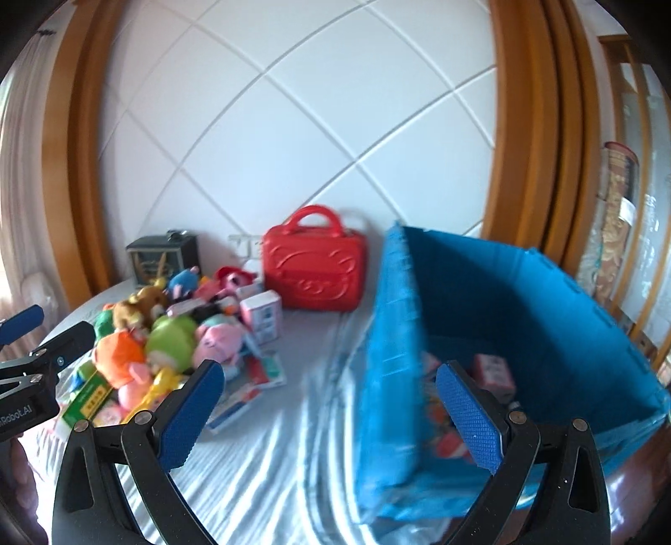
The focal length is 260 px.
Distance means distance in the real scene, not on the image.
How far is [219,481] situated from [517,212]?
1022 millimetres

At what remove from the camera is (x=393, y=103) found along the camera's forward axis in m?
0.60

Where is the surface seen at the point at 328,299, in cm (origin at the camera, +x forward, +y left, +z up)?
(73.7, 1.0, -4.2)

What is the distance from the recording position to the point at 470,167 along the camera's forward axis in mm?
623

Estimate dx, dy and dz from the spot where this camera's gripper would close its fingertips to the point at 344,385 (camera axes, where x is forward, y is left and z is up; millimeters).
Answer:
(387, -25, -175)

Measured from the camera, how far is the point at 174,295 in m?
0.58

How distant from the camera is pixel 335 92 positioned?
2.000ft

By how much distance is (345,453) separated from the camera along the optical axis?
0.37 m

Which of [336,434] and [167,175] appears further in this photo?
[167,175]

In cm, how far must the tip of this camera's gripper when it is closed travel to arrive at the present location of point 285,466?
35.2

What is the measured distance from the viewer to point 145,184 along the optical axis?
0.71 metres

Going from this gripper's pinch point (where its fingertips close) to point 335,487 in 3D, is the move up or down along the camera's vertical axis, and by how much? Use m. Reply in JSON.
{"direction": "down", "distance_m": 0.281}

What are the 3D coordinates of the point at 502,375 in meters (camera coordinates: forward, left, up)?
(0.446, -0.371, -0.196)

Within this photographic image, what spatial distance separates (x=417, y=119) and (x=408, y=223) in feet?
1.08

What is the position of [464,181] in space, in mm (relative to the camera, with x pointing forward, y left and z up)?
(645, -395, 309)

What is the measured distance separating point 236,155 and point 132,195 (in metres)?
0.47

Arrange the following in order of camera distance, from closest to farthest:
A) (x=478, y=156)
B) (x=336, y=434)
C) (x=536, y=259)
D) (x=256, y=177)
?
(x=336, y=434) < (x=536, y=259) < (x=478, y=156) < (x=256, y=177)

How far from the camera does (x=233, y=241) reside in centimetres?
82.4

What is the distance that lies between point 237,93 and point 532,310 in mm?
1024

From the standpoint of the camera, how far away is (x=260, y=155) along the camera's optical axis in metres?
0.70

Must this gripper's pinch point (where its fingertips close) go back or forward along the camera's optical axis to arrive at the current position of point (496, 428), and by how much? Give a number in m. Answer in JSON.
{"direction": "back", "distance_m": 0.071}

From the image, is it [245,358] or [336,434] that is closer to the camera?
[336,434]

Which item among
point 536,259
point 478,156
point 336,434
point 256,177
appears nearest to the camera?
point 336,434

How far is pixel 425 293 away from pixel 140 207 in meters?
1.03

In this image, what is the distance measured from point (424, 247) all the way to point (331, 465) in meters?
0.52

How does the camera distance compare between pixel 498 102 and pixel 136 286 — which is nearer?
pixel 498 102

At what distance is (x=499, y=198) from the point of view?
0.63 metres
